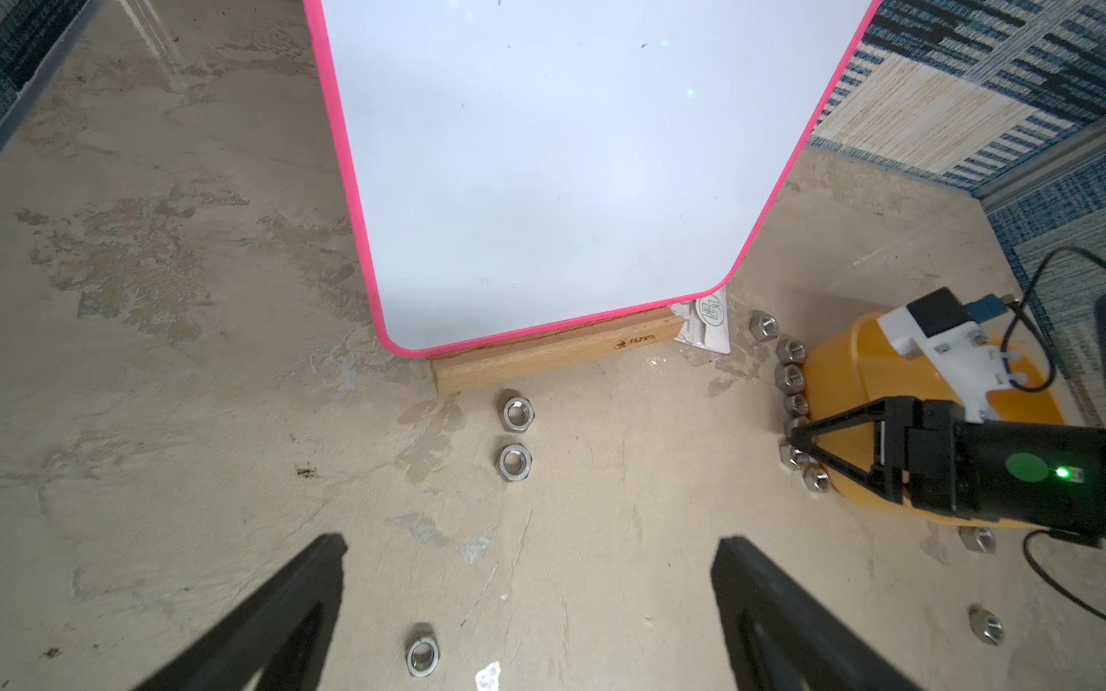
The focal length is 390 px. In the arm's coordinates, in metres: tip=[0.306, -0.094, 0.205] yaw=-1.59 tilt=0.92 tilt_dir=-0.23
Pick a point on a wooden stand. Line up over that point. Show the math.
Wooden stand: at (557, 358)
Where the gripper would land: (464, 536)
Gap right in the image ≈ 0.049 m
Gap up in the image ≈ 0.103 m
Image right, in the arm's axes = (cos(yaw), sin(yaw)) = (cos(-1.59), sin(-1.59)) = (-0.019, -1.000)
Image up, in the arm's axes = (-sin(yaw), cos(yaw)) = (1.000, -0.019)
Move = gap right × image right + gap up × image up = 0.049 × (-0.019, -1.000) + 0.103 × (1.000, -0.019) = (0.102, -0.051) m
New position = tip + move = (0.306, -0.094) + (0.102, -0.051) = (0.408, -0.145) m
Distance to move = √(0.102² + (-0.051)²) = 0.114 m
Already lined up (within 0.02 m)? 0.114 ≥ 0.02, so no
